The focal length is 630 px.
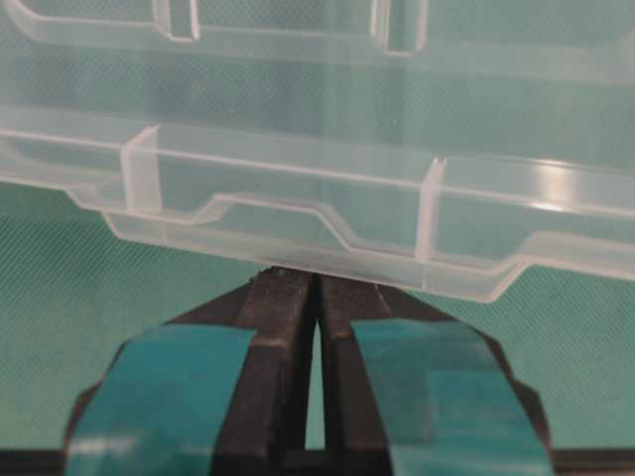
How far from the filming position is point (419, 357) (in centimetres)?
7.9

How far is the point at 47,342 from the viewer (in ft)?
0.668

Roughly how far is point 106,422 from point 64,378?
157mm

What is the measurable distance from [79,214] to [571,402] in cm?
18.0

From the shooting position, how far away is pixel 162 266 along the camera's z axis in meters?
0.198

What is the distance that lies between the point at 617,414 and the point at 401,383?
0.191 m

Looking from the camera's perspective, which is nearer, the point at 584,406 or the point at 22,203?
the point at 22,203

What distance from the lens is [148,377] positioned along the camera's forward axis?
0.075m

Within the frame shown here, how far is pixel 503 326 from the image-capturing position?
0.695 feet

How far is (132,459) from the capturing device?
0.063 metres

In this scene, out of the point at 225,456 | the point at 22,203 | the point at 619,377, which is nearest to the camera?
the point at 225,456

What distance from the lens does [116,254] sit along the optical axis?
19.6 cm

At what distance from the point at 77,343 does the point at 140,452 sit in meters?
0.153

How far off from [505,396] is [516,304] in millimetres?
146

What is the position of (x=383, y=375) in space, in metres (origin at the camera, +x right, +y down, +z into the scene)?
(0.009, 0.017, 0.076)

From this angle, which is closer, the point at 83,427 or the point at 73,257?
the point at 83,427

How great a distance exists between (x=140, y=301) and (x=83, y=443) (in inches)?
5.51

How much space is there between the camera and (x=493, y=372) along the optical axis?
0.248ft

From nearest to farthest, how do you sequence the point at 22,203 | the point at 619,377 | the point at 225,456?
1. the point at 225,456
2. the point at 22,203
3. the point at 619,377

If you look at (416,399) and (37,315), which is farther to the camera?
(37,315)

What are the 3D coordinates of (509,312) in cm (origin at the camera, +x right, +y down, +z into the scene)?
(6.8, 2.6, 21.0)

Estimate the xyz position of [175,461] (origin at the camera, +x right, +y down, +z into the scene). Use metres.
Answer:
(-0.013, 0.023, 0.063)

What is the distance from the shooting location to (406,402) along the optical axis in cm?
7.1
